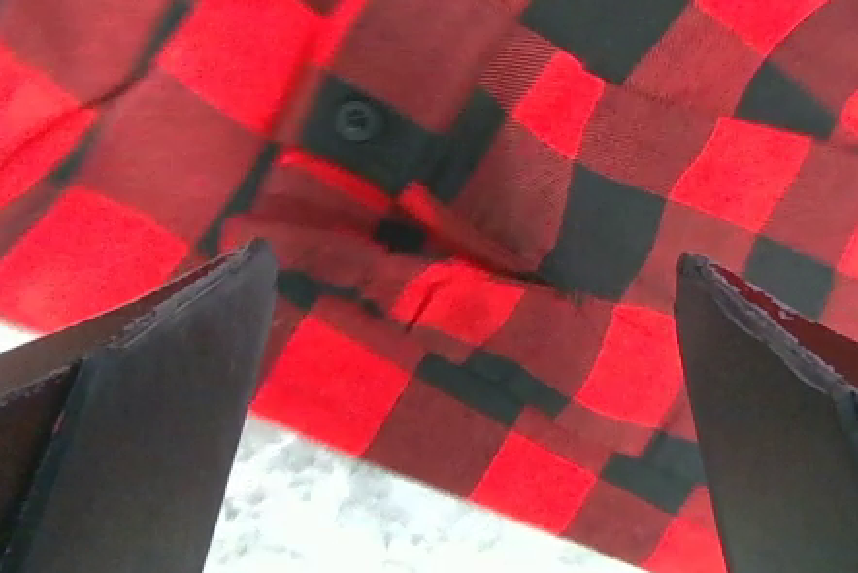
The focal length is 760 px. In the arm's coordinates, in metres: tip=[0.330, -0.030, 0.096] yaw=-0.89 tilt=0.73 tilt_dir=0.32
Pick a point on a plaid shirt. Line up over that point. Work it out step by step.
Plaid shirt: at (494, 6)
Spot straight below the gripper: (406, 185)
Gap right in the picture: about 0.026 m
Gap up in the picture: about 0.050 m
Picture right, in the arm's axes = (cos(yaw), sin(yaw)) = (cos(-0.89), sin(-0.89)) = (0.629, -0.777)
Picture up, in the arm's axes = (-sin(yaw), cos(yaw)) = (0.777, 0.629)
Move = gap right * picture right + gap up * picture up = 0.026 * (0.629, -0.777) + 0.050 * (0.777, 0.629) = (0.055, 0.011) m
Target = tip + move = (0.330, -0.030) + (0.055, 0.011) = (0.385, -0.019) m
Distance to move = sqrt(0.055^2 + 0.011^2) = 0.056 m
Already lined up (within 0.02 m)? 0.056 >= 0.02, so no
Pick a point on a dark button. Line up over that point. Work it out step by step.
Dark button: at (360, 121)
Spot straight below the gripper: (406, 185)
Gap right in the picture: about -0.012 m
Gap up in the picture: about 0.019 m
Picture right, in the arm's axes = (cos(yaw), sin(yaw)) = (cos(-0.89), sin(-0.89)) = (0.629, -0.777)
Picture up, in the arm's axes = (-sin(yaw), cos(yaw)) = (0.777, 0.629)
Move = gap right * picture right + gap up * picture up = -0.012 * (0.629, -0.777) + 0.019 * (0.777, 0.629) = (0.007, 0.021) m
Target = tip + move = (0.330, -0.030) + (0.007, 0.021) = (0.337, -0.009) m
Distance to move = sqrt(0.007^2 + 0.021^2) = 0.022 m
Already lined up (within 0.02 m)? 0.022 >= 0.02, so no
